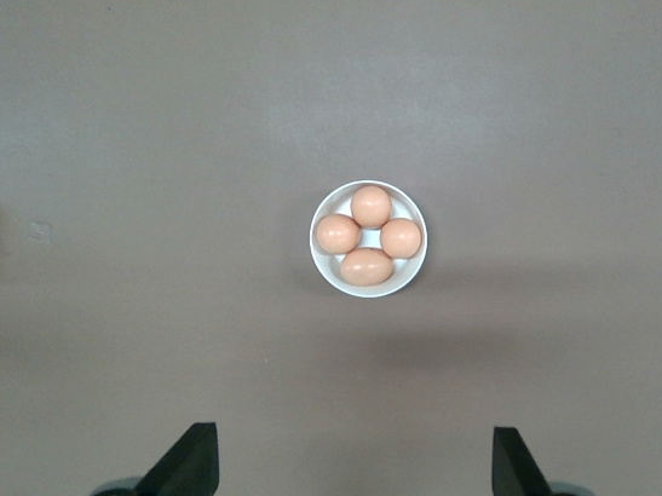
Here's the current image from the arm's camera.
According to the wrist camera, the bowl at (337, 202) sits relative to the claw's center line at 3.4 in up.
The gap between the jaw tips and the egg at (367, 266) is about 12.8 in.
To center on the bowl at (337, 202), the arm must translate left.
In the pointing direction, the distance still to close between the jaws and the bowl at (337, 202) is 13.4 in.
